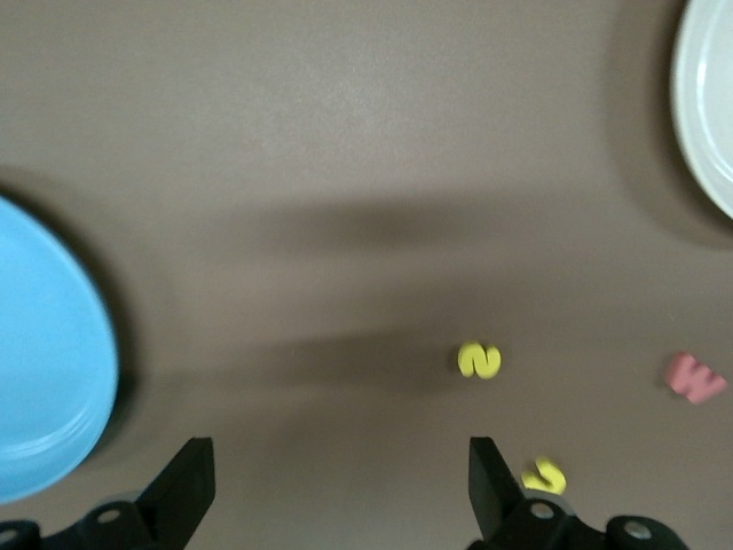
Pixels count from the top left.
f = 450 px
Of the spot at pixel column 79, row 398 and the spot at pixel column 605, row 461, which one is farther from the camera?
spot at pixel column 605, row 461
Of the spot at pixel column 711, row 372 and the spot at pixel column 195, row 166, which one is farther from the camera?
spot at pixel column 711, row 372
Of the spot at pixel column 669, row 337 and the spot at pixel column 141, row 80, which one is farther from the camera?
spot at pixel column 669, row 337
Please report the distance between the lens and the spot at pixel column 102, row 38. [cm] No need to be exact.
23
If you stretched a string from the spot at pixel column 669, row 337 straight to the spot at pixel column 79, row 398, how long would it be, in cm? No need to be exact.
37
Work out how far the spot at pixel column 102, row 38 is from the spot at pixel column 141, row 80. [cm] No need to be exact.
3
